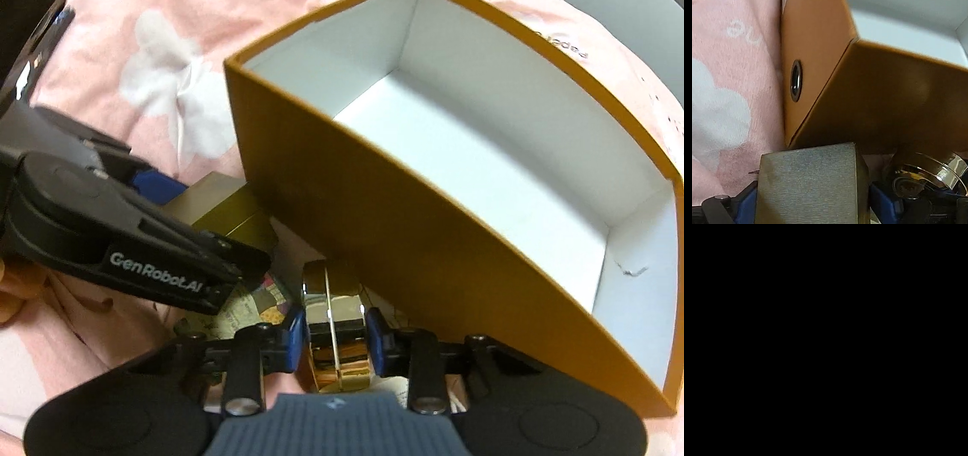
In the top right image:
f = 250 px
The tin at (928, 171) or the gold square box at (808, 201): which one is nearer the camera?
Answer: The gold square box
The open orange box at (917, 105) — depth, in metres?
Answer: 0.133m
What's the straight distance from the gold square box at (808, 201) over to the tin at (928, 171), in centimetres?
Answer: 8.1cm
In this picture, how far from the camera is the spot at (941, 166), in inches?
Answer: 5.7in
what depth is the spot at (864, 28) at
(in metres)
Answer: 0.298m
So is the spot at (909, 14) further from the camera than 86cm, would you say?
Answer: No
